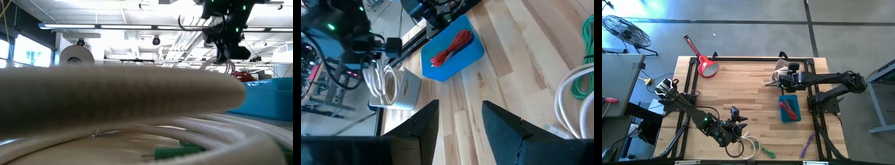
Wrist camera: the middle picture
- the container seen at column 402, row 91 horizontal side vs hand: left
